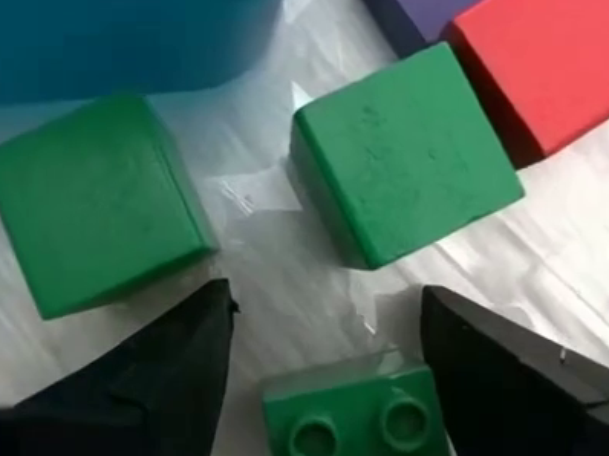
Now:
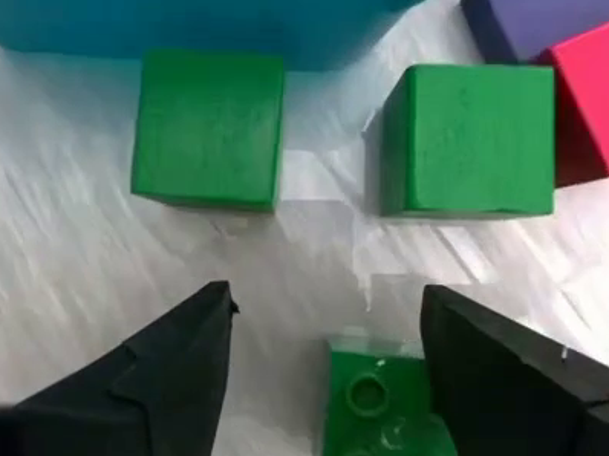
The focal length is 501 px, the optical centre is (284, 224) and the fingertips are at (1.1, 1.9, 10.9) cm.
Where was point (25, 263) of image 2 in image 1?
out of view
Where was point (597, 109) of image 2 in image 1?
[520, 84]
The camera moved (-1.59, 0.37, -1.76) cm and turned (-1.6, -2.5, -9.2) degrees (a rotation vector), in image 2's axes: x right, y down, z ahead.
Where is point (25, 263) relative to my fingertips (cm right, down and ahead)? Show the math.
Same point in image 1: out of view, so can't triangulate
Depth by eye ≈ 13.0 cm
Right of the camera = (x - centre x) * depth / focal length = (25 - 284) * 13.0 / 501 = -6.7 cm
Down from the camera = (y - centre y) * depth / focal length = (263 - 224) * 13.0 / 501 = 1.0 cm
Offset = (right, down, depth) - fingertips = (-6.7, 1.0, 13.0) - (1.1, 1.9, 10.9) = (-7.8, -0.9, 2.1) cm
Would the fingertips close on that exact spot? no
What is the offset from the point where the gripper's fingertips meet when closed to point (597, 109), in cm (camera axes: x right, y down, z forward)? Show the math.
Same point in image 1: (520, 84)
Lens distortion: small, but the point shifts too little to triangulate reliably
Depth by eye ≈ 10.3 cm
Right of the camera = (x - centre x) * depth / focal length = (597 - 284) * 10.3 / 501 = 6.4 cm
Down from the camera = (y - centre y) * depth / focal length = (109 - 224) * 10.3 / 501 = -2.4 cm
Offset = (right, down, depth) - fingertips = (6.4, -2.4, 10.3) - (1.1, 1.9, 10.9) = (5.3, -4.3, -0.6) cm
Would the fingertips close on that exact spot? no
